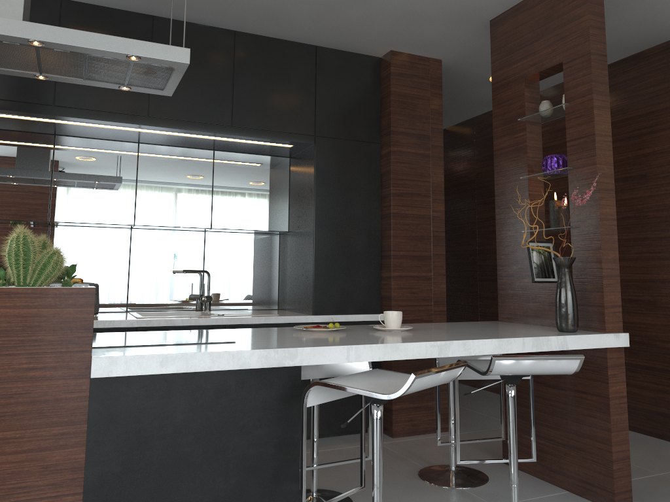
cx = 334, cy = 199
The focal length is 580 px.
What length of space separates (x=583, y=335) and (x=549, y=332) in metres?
0.15

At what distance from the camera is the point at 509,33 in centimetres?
333

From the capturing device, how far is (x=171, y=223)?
382 centimetres

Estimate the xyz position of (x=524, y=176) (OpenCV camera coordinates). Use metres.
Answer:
(1.03, -0.13, 3.14)

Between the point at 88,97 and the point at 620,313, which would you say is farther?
the point at 88,97

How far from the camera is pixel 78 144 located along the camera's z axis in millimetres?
3645

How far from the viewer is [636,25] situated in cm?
356

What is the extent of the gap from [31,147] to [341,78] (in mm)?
2010

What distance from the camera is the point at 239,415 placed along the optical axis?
2064 millimetres

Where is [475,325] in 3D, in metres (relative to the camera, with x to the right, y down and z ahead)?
(0.72, 0.64, 2.95)

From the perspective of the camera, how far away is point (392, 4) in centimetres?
331

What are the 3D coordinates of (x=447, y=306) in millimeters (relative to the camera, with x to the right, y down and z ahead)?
(1127, 1080, 5806)

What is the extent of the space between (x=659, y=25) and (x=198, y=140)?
2.96 metres

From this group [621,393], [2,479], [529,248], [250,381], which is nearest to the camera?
[2,479]

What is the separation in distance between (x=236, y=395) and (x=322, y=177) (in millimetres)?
1939

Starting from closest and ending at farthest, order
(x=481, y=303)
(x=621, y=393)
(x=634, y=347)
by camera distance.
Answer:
(x=621, y=393) → (x=634, y=347) → (x=481, y=303)

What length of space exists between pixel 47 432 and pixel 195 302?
237 cm

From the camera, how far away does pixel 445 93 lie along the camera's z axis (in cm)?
489

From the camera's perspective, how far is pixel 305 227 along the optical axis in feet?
12.7

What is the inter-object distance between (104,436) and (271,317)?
1.67m

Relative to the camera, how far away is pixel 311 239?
3758mm

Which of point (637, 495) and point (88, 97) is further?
point (88, 97)

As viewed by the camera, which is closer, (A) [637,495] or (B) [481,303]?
(A) [637,495]
